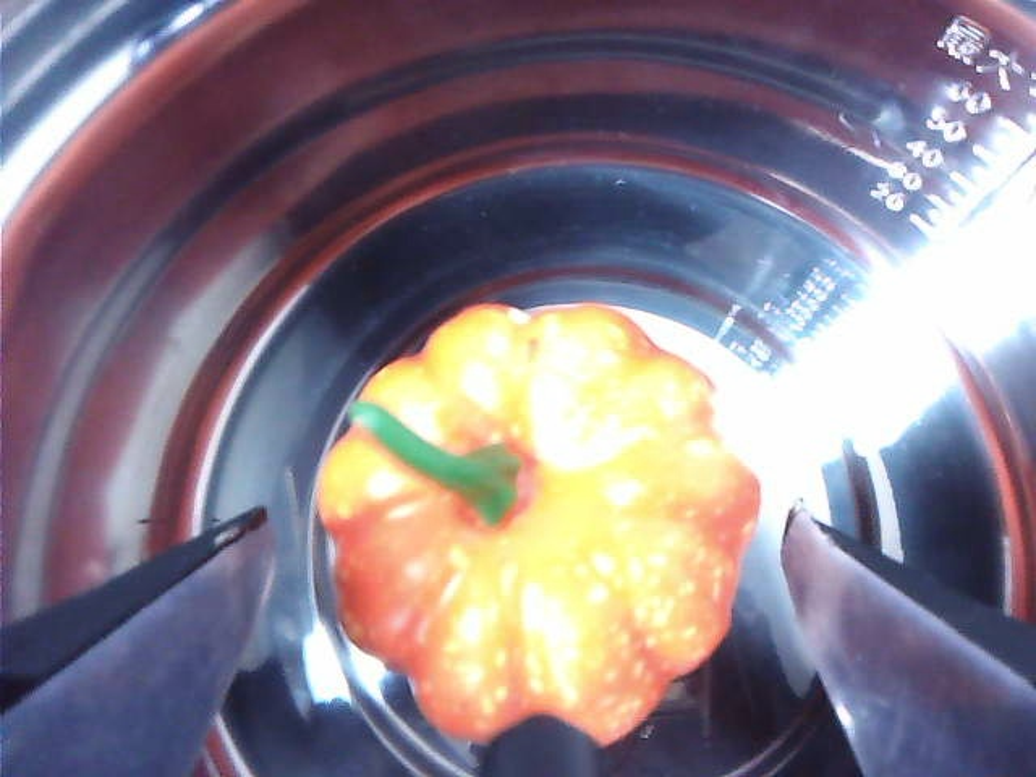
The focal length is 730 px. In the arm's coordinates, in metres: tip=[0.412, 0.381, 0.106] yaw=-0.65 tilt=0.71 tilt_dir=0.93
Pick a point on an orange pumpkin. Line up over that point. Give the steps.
Orange pumpkin: pixel (543, 518)
Where the gripper would land: (530, 527)
Error right in the picture ≈ 0.002 m
Error up in the picture ≈ -0.001 m
Picture right, in the arm's axes = (cos(yaw), sin(yaw)) = (cos(-0.65), sin(-0.65)) = (0.796, -0.605)
Picture up, in the arm's axes = (-sin(yaw), cos(yaw)) = (0.605, 0.796)
Move = error right * picture right + error up * picture up = 0.002 * (0.796, -0.605) + (-0.001) * (0.605, 0.796) = (0.001, -0.002) m
New position = tip + move = (0.412, 0.381) + (0.001, -0.002) = (0.413, 0.379) m
Distance to move = sqrt(0.001^2 + (-0.002)^2) = 0.002 m
Lined up already (within 0.02 m)? 0.002 < 0.02, so yes
